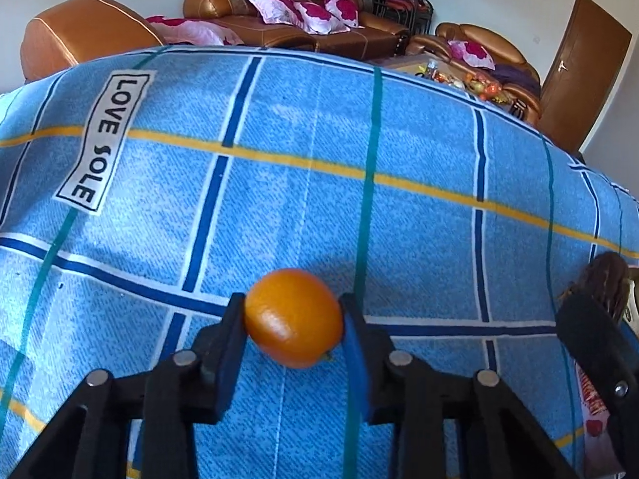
To get to the blue checked cloth seen at (301, 196), which way along the depth axis does the orange seen at (294, 317) move, closer to the camera or farther from it?
=> farther
Is the orange seen at (294, 317) narrower than a width of 6.9 cm? Return a boolean.
=> true
is the orange seen at (294, 317) down or up from the blue checked cloth seen at (301, 196) in the photo? one word answer
=> down
